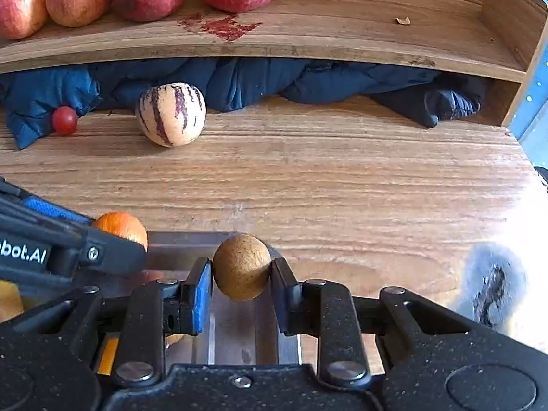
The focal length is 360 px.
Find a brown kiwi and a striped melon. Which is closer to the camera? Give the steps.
Brown kiwi: pixel (241, 265), depth ≈ 13.5 cm
Striped melon: pixel (170, 114), depth ≈ 23.9 cm
Compare the depths: 13.5 < 23.9
Closer: brown kiwi
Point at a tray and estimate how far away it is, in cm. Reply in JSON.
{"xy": [179, 240], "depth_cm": 20.3}
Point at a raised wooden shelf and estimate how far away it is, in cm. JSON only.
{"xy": [333, 32], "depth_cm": 26.2}
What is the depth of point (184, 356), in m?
0.171
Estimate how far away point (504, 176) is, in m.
0.246
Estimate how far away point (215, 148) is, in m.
0.271
